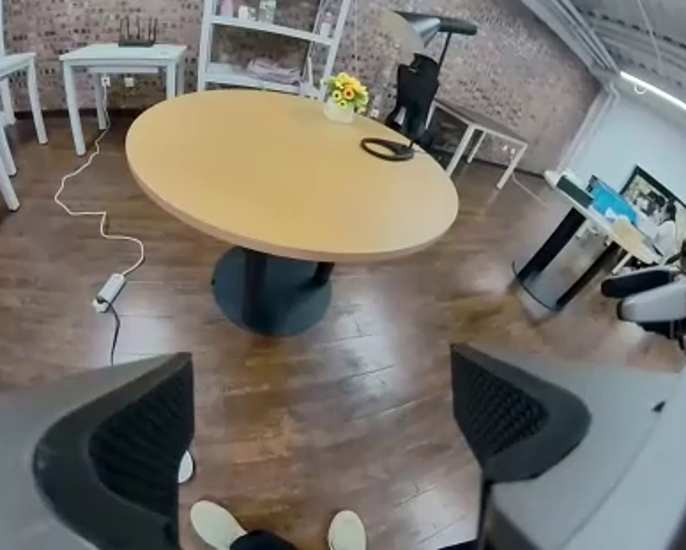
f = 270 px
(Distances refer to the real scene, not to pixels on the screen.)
> Please determine how far apart point 301,411 and point 156,262 are. A rough figure will do. Write numbers in words.
one hundred one centimetres
> What's the range from the camera to point 122,175? A rough figure will do. Write numbers in words.
one hundred forty-nine centimetres
> Judge whether point 306,446 lies more than 70 centimetres away from the camera.
yep
> Quick check: how far is point 306,446 from point 289,96? A rough figure will do. Write numbers in words.
one hundred forty-nine centimetres
> Distance between point 73,248 and point 202,317 please
A rough figure will do. Write numbers in words.
eighty-seven centimetres
